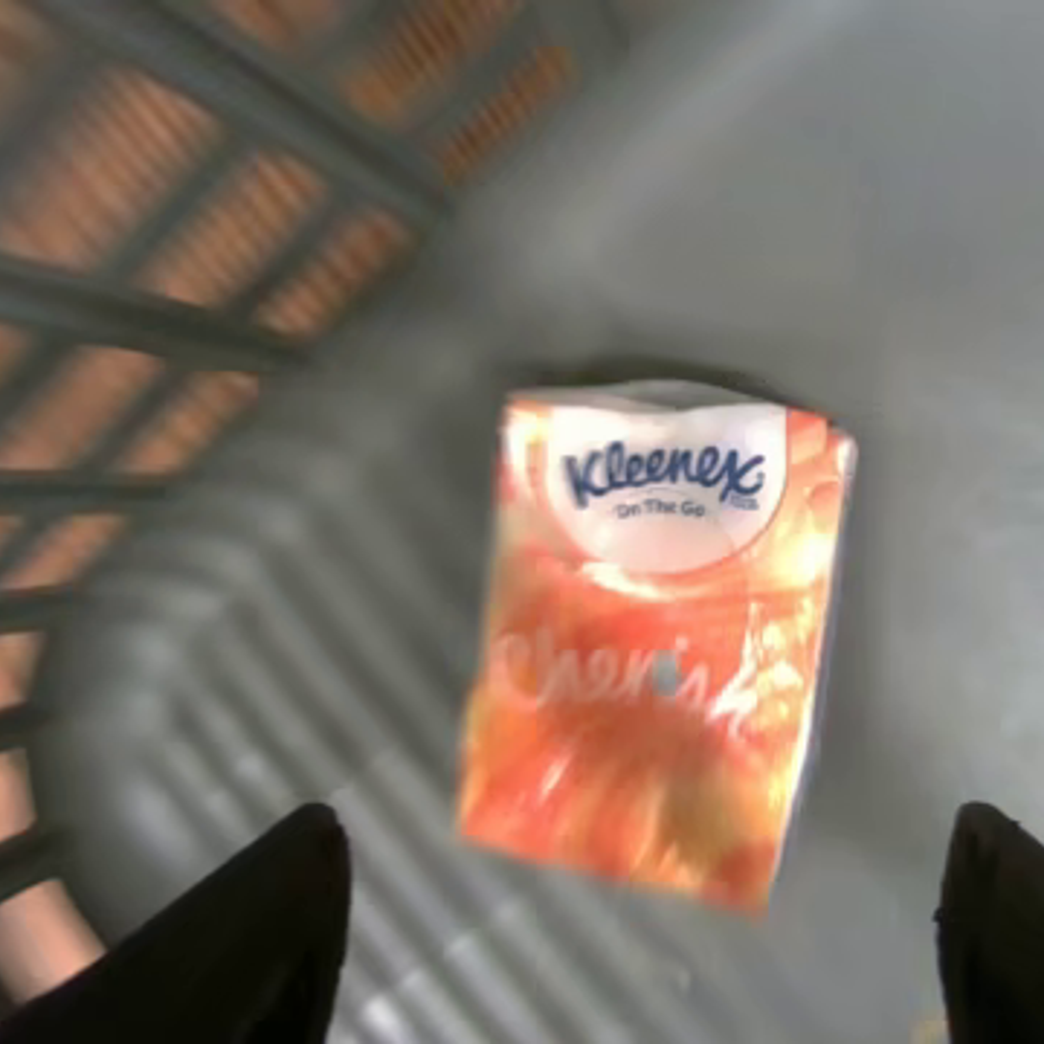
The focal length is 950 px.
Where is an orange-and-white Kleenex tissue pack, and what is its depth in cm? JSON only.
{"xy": [671, 497], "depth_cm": 14.6}
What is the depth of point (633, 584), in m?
0.149
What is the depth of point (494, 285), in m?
0.173
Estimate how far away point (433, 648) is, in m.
0.183
